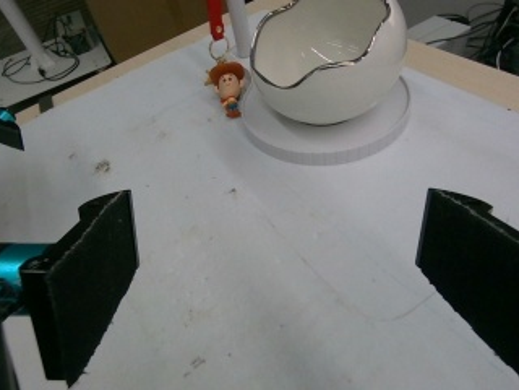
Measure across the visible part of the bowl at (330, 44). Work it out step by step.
True size ≈ 12.9 cm
Edge pixels: (250, 62), (403, 62)
Size in the image = 403 − 250 = 153 px
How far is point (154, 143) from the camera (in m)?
0.385
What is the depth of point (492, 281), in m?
0.075
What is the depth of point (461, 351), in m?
0.200
